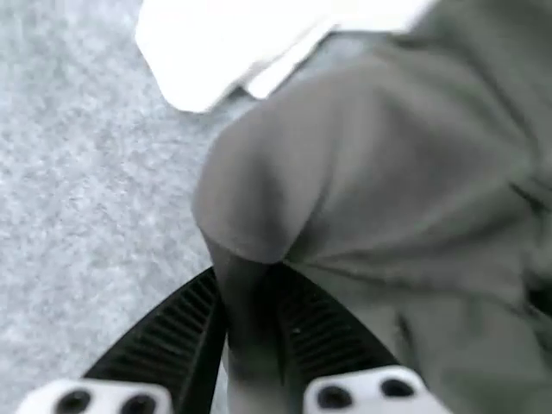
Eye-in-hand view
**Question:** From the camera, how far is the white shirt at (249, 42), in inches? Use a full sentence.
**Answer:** Measured from the camera, the white shirt at (249, 42) is 4.2 inches away.

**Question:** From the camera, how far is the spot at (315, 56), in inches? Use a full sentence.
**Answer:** Measured from the camera, the spot at (315, 56) is 4.3 inches away.

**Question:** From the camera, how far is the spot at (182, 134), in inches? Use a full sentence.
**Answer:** Measured from the camera, the spot at (182, 134) is 4.7 inches away.

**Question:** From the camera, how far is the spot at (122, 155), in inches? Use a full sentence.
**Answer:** Measured from the camera, the spot at (122, 155) is 4.9 inches away.

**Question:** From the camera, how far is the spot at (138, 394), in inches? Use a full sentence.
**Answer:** Measured from the camera, the spot at (138, 394) is 2.8 inches away.

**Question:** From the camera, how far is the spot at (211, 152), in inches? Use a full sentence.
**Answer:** Measured from the camera, the spot at (211, 152) is 4.8 inches away.

